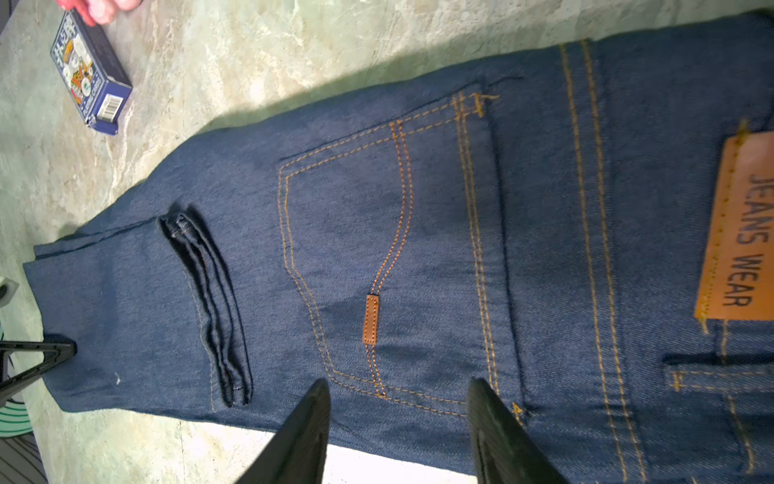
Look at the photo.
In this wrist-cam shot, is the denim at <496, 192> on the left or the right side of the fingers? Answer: right
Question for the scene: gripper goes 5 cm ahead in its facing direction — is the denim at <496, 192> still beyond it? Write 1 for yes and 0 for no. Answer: 1
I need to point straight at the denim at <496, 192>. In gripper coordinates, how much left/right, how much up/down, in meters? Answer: right: 0.05; up: 0.05
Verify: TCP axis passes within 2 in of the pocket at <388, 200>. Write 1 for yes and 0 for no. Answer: 1
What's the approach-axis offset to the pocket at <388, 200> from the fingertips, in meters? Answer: 0.09
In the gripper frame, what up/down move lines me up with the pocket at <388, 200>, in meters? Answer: up: 0.04
